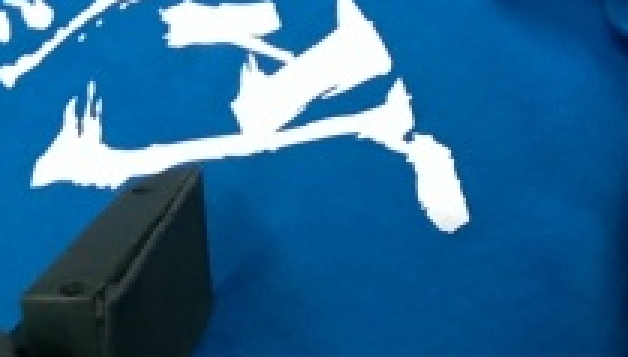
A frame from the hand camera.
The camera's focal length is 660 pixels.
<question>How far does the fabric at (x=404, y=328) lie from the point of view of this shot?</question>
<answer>9.1 centimeters</answer>
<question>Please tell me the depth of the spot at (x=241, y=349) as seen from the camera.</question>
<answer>9.3 centimeters</answer>
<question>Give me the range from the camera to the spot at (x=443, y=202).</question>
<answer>9.8 centimeters</answer>
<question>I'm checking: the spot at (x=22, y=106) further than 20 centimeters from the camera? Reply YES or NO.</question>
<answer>NO</answer>
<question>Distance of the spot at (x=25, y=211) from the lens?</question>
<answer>10.0 centimeters</answer>
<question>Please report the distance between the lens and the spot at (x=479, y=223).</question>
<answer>9.6 centimeters</answer>
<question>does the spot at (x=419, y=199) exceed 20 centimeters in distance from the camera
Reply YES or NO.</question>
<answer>NO</answer>
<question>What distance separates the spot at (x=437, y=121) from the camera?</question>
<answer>10.5 centimeters</answer>
